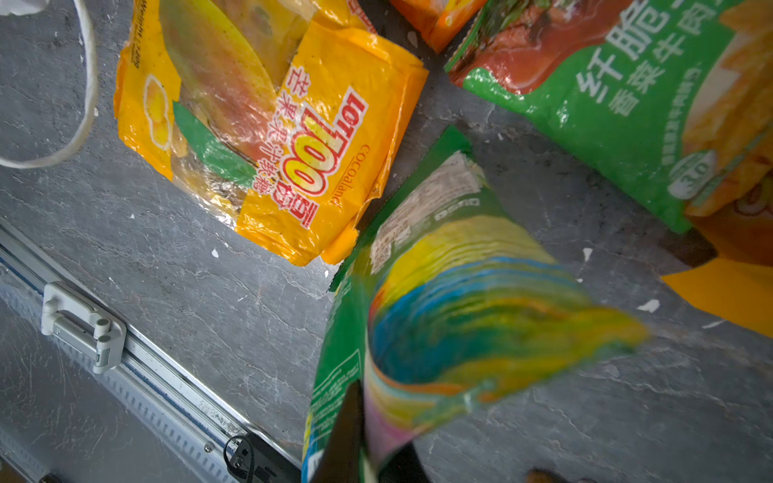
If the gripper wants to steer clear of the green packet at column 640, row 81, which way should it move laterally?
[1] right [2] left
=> 2
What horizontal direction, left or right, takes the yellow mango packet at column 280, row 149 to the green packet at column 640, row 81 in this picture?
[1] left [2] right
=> 2
